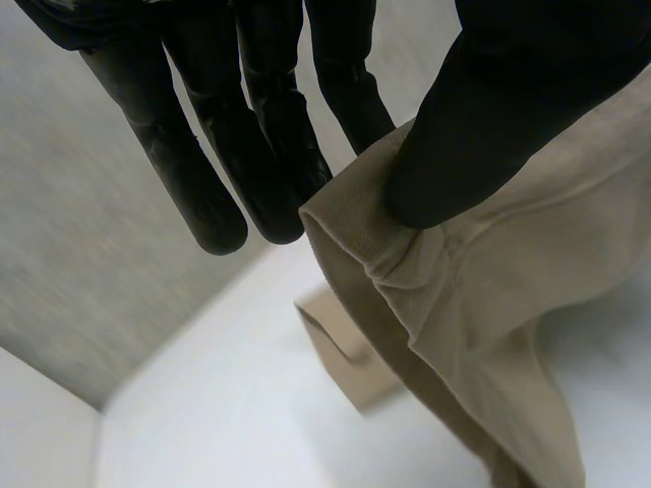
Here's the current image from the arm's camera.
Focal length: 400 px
pixel 75,410 camera depth = 72 cm
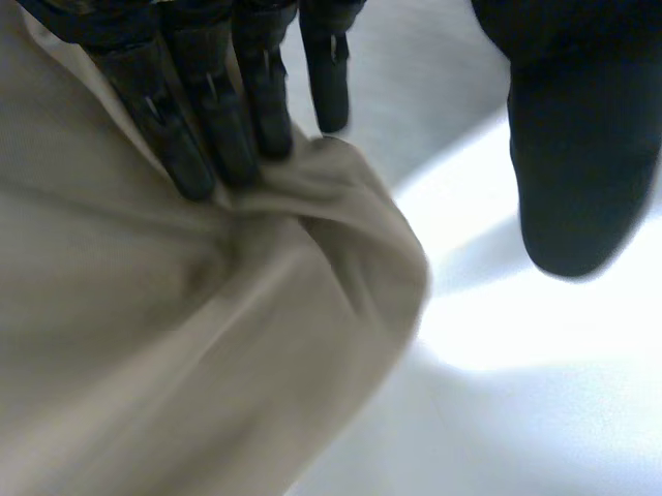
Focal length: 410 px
pixel 447,103 camera depth = 99 cm
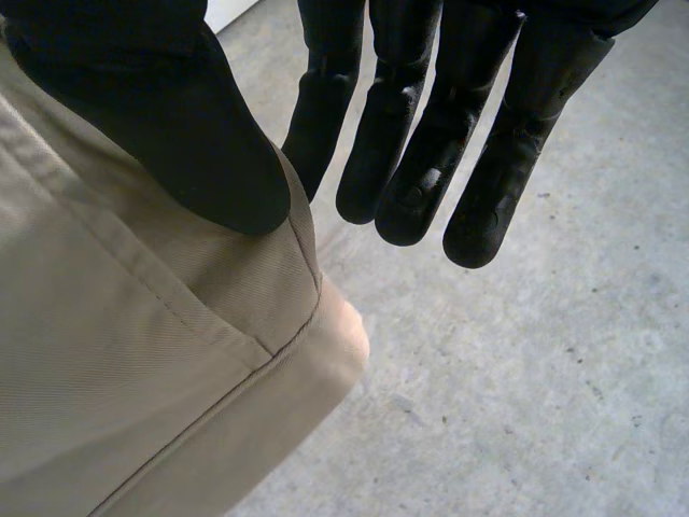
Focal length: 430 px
pixel 644,29 camera depth = 101 cm
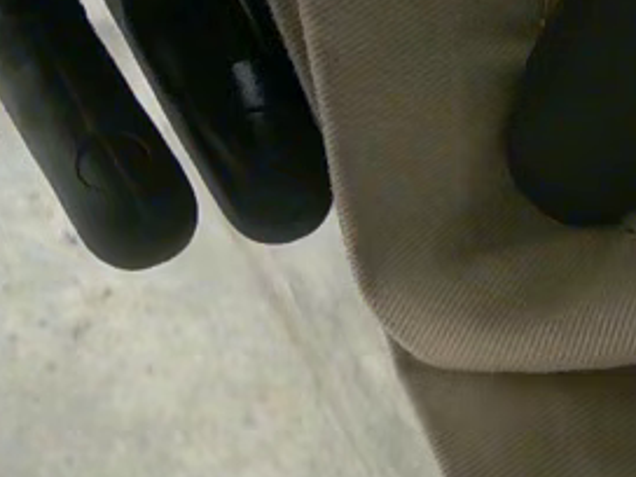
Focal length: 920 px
pixel 337,454 camera depth = 78 cm
